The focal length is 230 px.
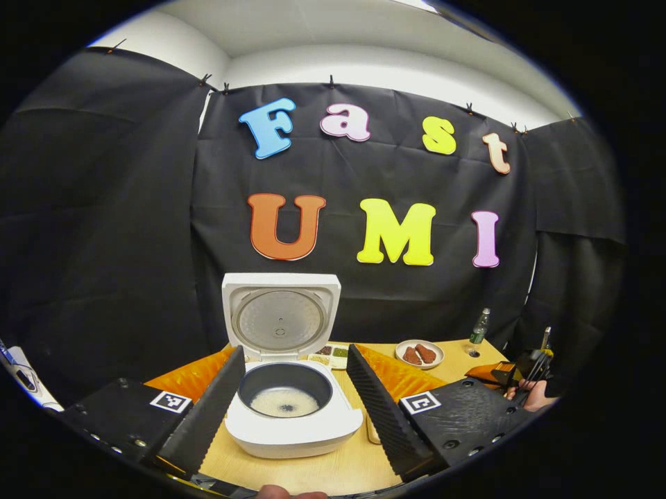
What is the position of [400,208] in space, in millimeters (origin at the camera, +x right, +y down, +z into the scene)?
(284, -193, 878)

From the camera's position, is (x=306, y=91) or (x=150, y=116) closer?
(x=150, y=116)

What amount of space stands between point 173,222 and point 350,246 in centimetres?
71.5

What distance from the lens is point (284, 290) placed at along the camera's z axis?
0.40 m

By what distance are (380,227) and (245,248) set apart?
557 millimetres

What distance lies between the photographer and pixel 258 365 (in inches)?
16.23

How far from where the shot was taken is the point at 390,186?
2.836 ft

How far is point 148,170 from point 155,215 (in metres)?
0.19

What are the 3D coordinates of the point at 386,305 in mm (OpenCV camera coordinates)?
(227, 262, 882)

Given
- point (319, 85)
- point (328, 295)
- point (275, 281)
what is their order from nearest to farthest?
point (275, 281)
point (328, 295)
point (319, 85)

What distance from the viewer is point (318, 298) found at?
420 mm

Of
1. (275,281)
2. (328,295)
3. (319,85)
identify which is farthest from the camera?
(319,85)

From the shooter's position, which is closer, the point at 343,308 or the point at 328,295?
the point at 328,295

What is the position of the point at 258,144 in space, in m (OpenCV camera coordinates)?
(-0.306, -0.520, 0.817)

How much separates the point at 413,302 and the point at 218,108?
136.9cm

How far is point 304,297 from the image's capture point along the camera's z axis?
41.2 centimetres

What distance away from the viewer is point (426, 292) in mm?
884

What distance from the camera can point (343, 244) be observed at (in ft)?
2.90

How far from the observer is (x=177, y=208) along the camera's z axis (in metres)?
0.69

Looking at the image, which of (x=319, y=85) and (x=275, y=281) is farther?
(x=319, y=85)

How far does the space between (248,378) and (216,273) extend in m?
0.61

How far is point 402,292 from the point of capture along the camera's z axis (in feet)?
2.90

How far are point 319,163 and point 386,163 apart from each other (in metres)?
0.28
